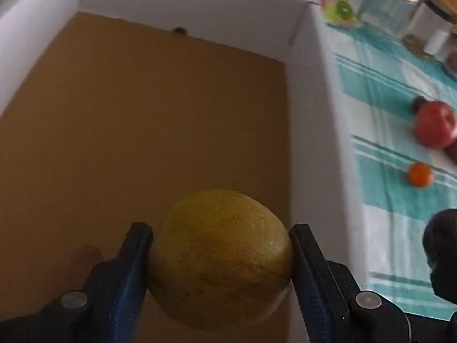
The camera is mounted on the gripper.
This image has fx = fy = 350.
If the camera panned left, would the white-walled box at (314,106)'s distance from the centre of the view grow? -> yes
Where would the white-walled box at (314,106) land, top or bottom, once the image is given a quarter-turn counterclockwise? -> top
